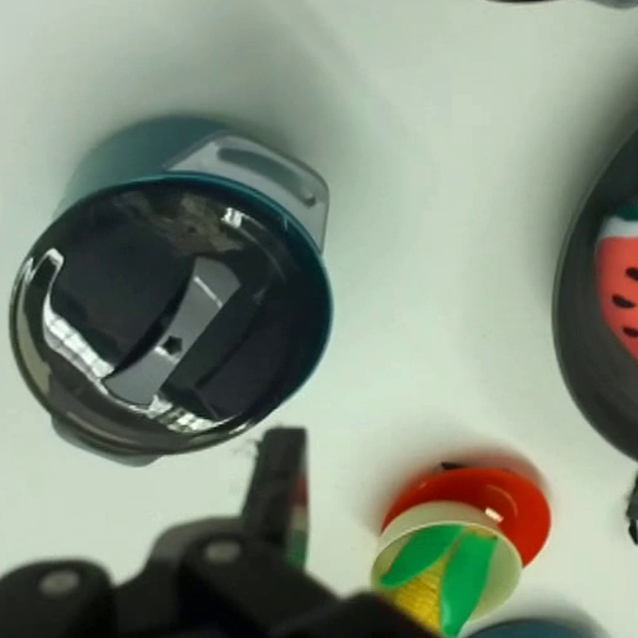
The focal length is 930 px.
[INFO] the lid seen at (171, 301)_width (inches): 4.7
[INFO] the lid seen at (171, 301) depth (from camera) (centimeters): 34.5
